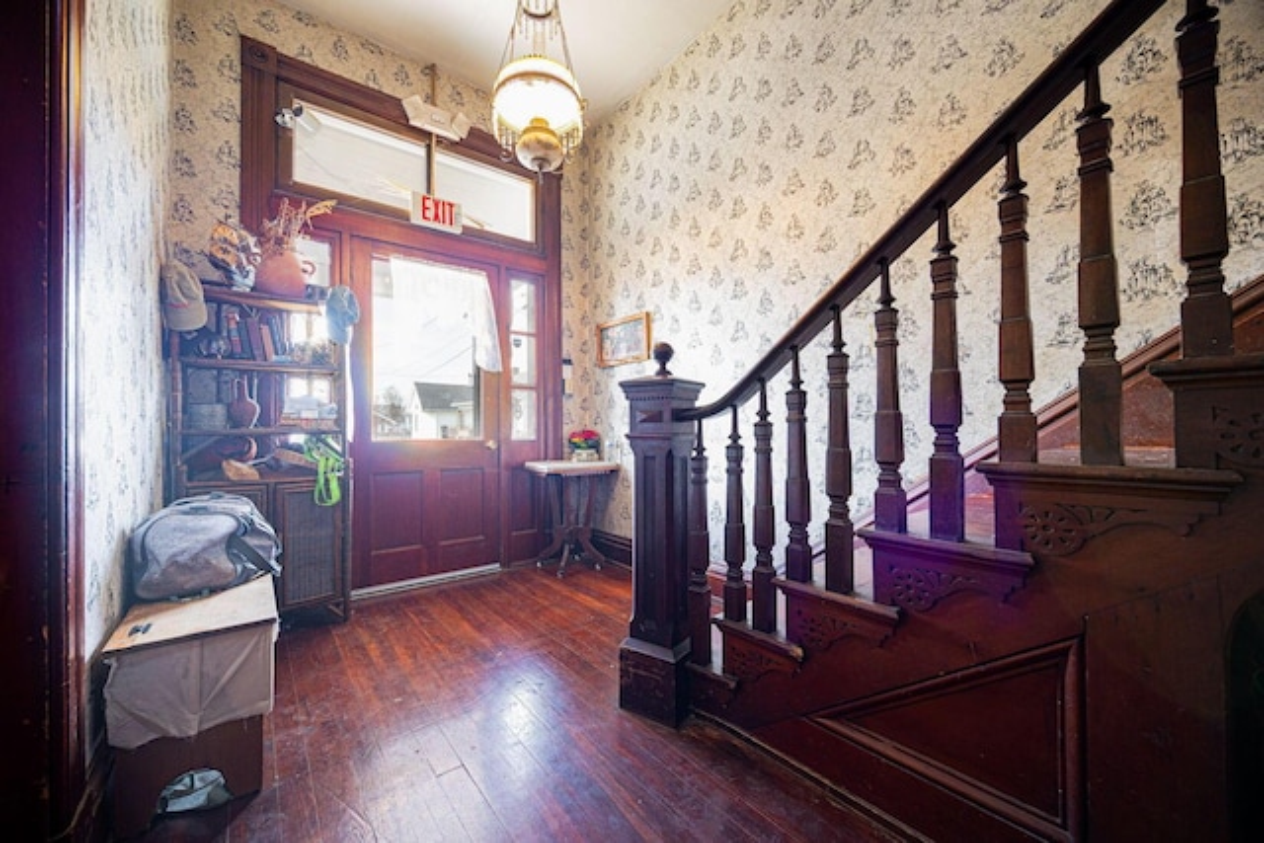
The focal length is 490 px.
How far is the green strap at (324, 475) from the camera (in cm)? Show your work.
Endpoints: (321, 435), (332, 506)
Actual size: about 39.6 cm
Size in pixels = sqrt((332 - 321)^2 + (506 - 435)^2) = 72 px
Distance from the camera = focal length * actual size / size in pixels = 490 * 39.6 / 72 = 269.5 cm
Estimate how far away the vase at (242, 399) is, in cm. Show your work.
Endpoints: (244, 377), (241, 428)
Actual size: about 26.5 cm
Size in pixels = sqrt((244 - 241)^2 + (428 - 377)^2) = 51 px
Distance from the camera = focal length * actual size / size in pixels = 490 * 26.5 / 51 = 254.6 cm
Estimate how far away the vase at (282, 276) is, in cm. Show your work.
Endpoints: (255, 274), (309, 274)
Actual size: about 28.8 cm
Size in pixels = 309 - 255 = 54 px
Distance from the camera = focal length * actual size / size in pixels = 490 * 28.8 / 54 = 261.3 cm
